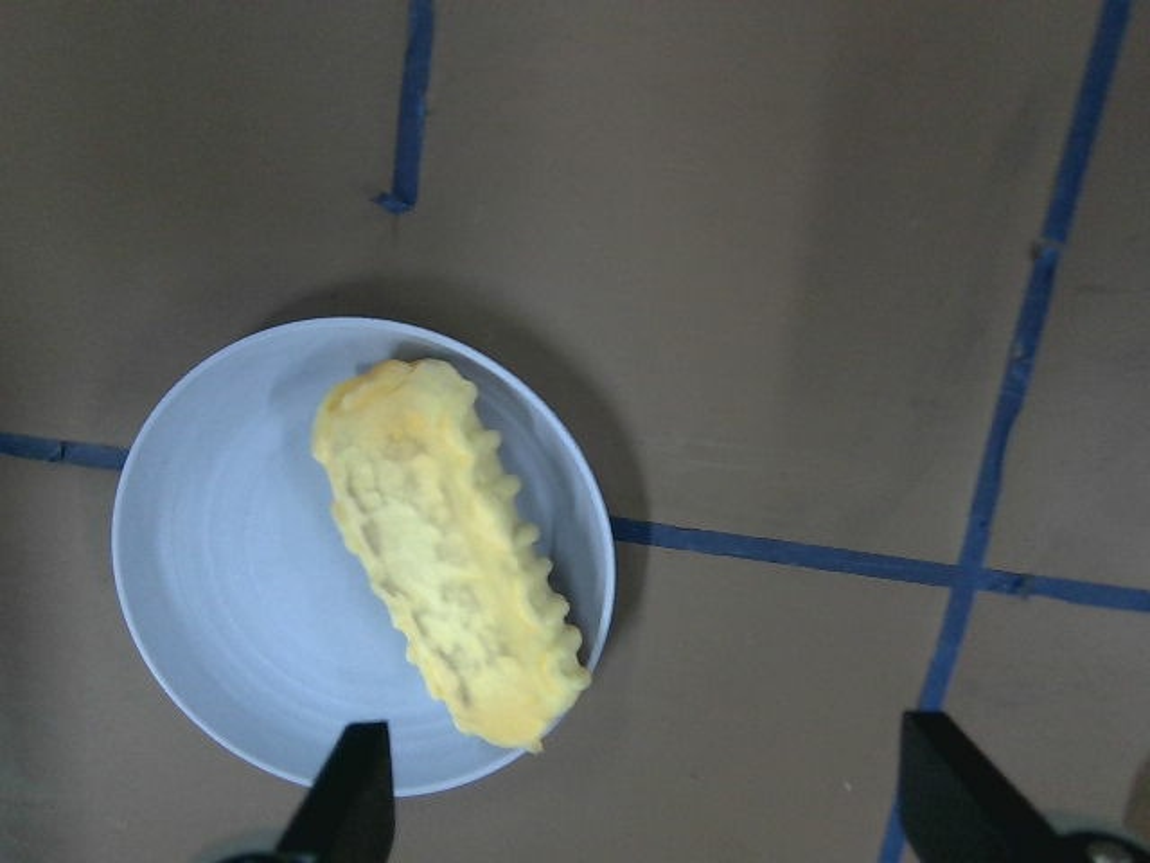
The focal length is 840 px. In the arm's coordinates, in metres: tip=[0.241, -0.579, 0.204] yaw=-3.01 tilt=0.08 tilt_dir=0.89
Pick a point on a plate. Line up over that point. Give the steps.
Plate: pixel (257, 621)
Spot straight below the gripper: (633, 500)
Error right in the image ≈ -0.161 m
Error up in the image ≈ -0.051 m
Image right, in the arm's axes = (cos(yaw), sin(yaw)) = (cos(-3.01), sin(-3.01)) = (-0.991, -0.131)
Image up, in the arm's axes = (-sin(yaw), cos(yaw)) = (0.131, -0.991)
Move = error right · image right + error up · image up = -0.161 · (-0.991, -0.131) + (-0.051) · (0.131, -0.991) = (0.153, 0.072) m
Target = tip + move = (0.241, -0.579) + (0.153, 0.072) = (0.394, -0.507) m
Distance to move = √(0.153² + 0.072²) = 0.169 m
Lined up already (within 0.02 m)? 0.169 ≥ 0.02, so no
